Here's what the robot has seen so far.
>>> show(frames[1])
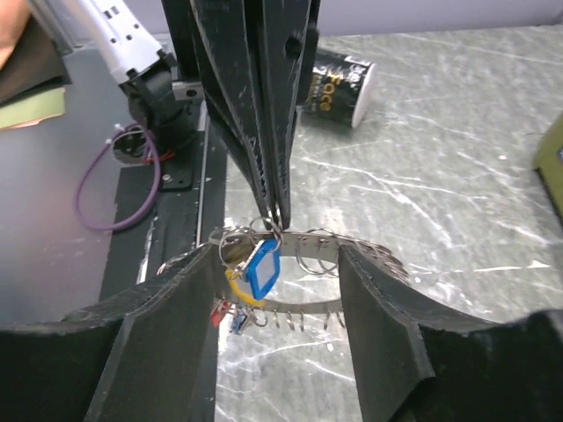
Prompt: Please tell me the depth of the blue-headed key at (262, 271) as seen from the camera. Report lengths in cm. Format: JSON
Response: {"result_cm": 17.2}

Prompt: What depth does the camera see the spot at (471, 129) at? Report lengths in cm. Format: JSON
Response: {"result_cm": 56.7}

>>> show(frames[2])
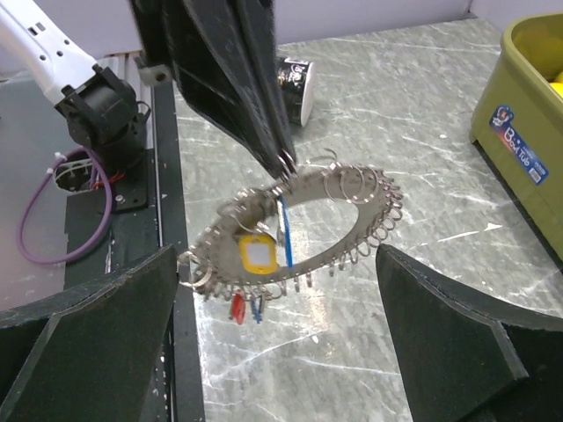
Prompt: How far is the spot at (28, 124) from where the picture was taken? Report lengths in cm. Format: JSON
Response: {"result_cm": 58.9}

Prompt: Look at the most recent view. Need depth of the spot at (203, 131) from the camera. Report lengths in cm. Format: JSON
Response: {"result_cm": 58.5}

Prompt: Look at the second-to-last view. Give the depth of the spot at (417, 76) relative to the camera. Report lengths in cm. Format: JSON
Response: {"result_cm": 63.4}

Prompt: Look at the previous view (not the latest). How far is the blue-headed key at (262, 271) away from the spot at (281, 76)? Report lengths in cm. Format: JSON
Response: {"result_cm": 9.1}

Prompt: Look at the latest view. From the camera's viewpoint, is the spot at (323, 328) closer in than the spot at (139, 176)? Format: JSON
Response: {"result": true}

